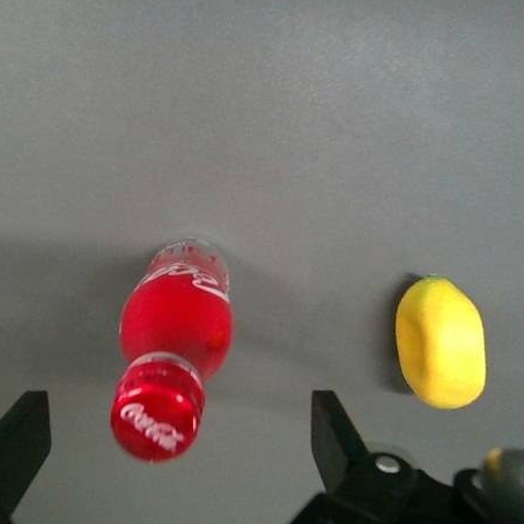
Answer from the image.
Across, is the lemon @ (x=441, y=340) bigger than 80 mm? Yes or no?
No.
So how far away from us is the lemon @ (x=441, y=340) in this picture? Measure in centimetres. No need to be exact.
It's about 27 cm away.
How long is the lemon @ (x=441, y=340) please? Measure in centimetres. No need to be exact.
About 8 cm.
